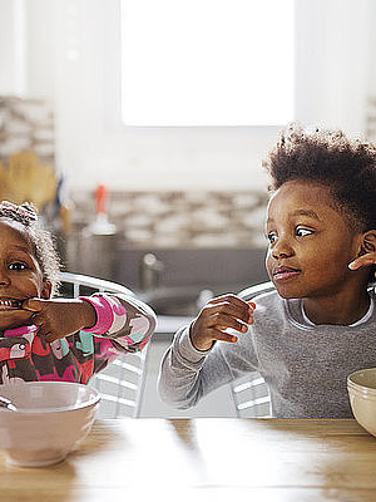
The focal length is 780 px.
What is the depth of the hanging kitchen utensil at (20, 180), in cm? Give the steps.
Endpoints: (22, 151), (22, 202)
Real span ≈ 14.8 cm
Apparent span = 202 - 151 = 51 px
Depth = focal length × real span / apparent span = 780 × 14.8 / 51 = 226.4 cm
